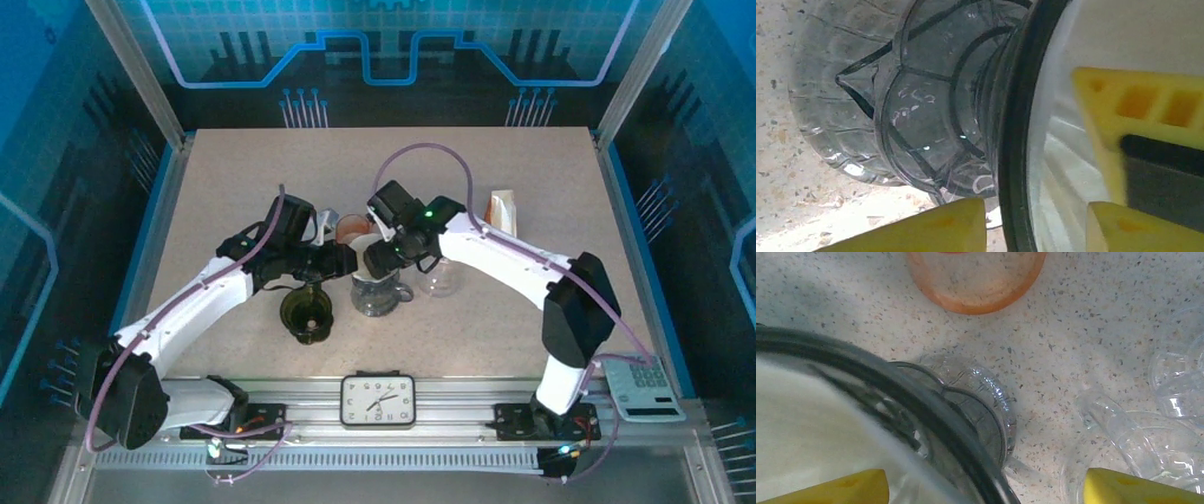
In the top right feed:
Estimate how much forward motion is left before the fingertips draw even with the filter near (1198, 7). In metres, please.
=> Approx. 0.052 metres.
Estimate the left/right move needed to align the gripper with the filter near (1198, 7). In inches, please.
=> 1.8 inches right.
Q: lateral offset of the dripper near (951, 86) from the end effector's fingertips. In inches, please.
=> 1.1 inches left.
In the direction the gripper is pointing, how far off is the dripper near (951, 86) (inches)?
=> Approx. 2.2 inches.
